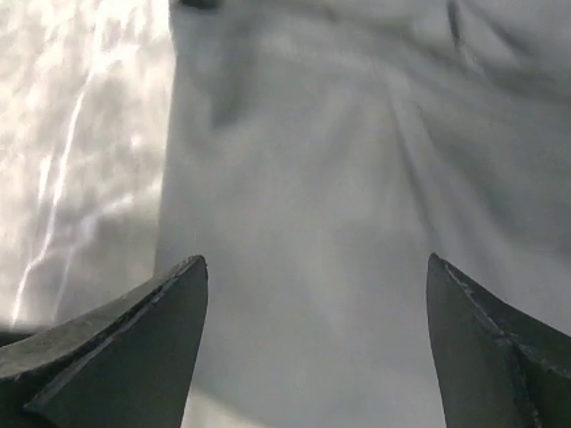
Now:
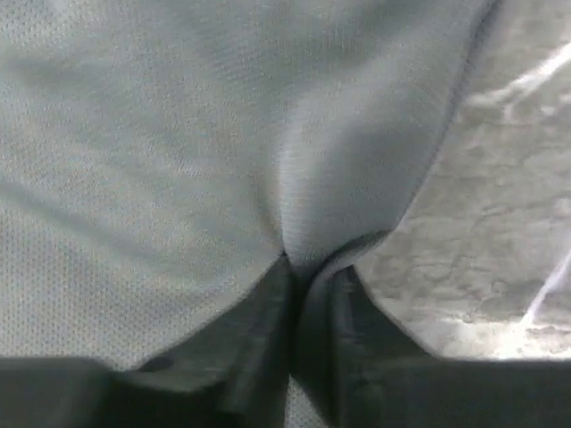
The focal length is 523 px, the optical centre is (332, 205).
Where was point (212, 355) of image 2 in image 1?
on the gripper
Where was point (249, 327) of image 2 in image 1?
on the gripper
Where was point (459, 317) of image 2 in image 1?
out of view
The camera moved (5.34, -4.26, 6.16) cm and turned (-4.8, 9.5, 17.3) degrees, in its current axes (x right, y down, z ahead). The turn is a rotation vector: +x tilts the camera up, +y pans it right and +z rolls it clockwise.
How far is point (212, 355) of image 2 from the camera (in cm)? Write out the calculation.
Same point in image 1: it moves with the camera, so can't triangulate
Estimated depth ~ 7.9 cm
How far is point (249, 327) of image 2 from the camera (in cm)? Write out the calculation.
Same point in image 1: it moves with the camera, so can't triangulate
Estimated depth ~ 9.2 cm
